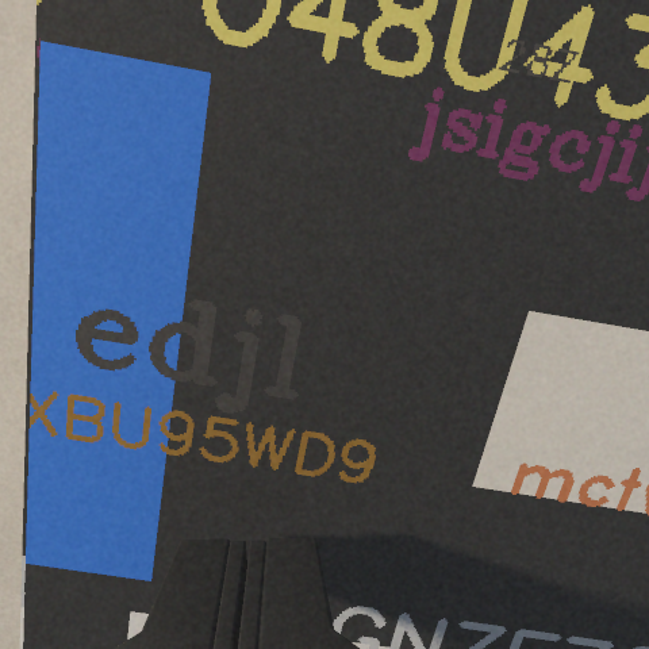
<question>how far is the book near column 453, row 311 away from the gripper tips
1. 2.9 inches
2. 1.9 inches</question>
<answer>2</answer>
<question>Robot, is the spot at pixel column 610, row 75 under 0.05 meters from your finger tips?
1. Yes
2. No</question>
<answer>2</answer>
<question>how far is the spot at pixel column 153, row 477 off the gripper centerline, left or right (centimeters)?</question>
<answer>1.6 centimeters left</answer>
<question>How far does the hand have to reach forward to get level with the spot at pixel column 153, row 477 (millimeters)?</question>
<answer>9 millimeters</answer>
